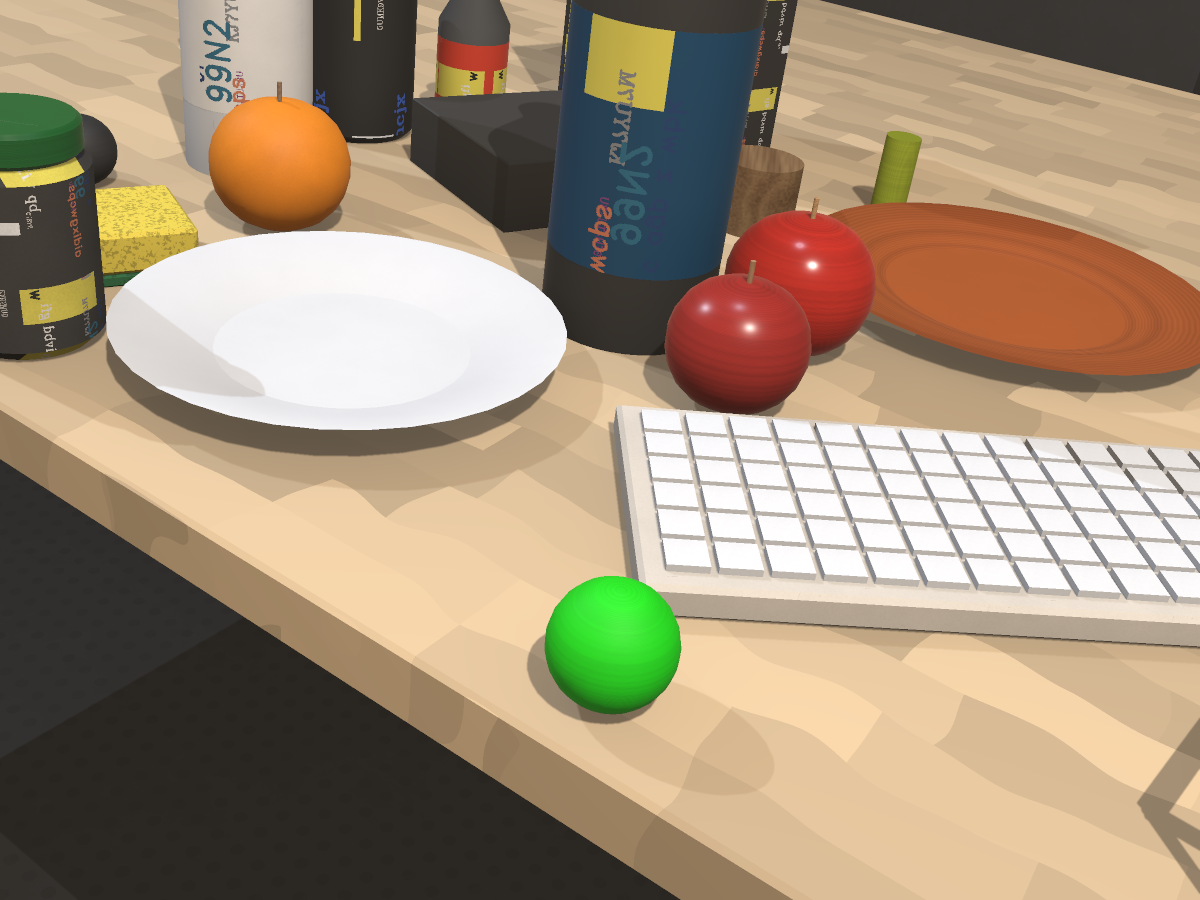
The distance from the camera to the cylinder located at (763, 186) is 76 centimetres.
The segment joining the cylinder located at (763, 186) and the point at (1084, 293) has a length of 20 centimetres.
Relative to the camera, the plate located at (336, 330) sits at a depth of 60 centimetres.
When the point at (1084, 293) and the point at (567, 582) are compared by distance to the camera, the closer is the point at (567, 582).
